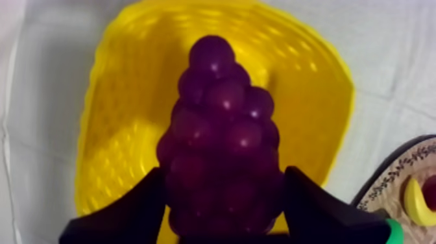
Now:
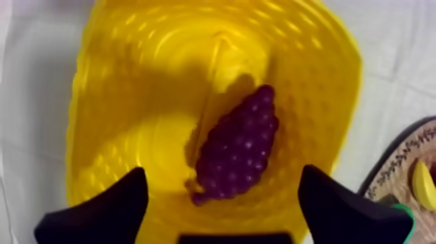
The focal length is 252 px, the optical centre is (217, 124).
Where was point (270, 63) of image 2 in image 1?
[271, 80]
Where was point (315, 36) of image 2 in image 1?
[312, 61]
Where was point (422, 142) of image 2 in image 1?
[415, 160]
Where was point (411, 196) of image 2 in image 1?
[402, 212]
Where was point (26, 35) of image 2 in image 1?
[39, 39]
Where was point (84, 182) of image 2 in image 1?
[91, 184]
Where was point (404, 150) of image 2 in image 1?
[397, 167]
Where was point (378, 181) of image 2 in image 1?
[370, 196]
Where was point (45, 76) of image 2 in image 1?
[57, 80]
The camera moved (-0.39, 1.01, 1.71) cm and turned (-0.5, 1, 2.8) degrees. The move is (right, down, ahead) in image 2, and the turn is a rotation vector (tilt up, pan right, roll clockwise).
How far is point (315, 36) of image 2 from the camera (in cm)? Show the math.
In image 1: (312, 61)
Lens distortion: too large to triangulate
Depth: about 17.8 cm
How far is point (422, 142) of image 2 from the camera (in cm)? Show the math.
In image 1: (415, 160)
Lens distortion: too large to triangulate
Depth: about 27.6 cm
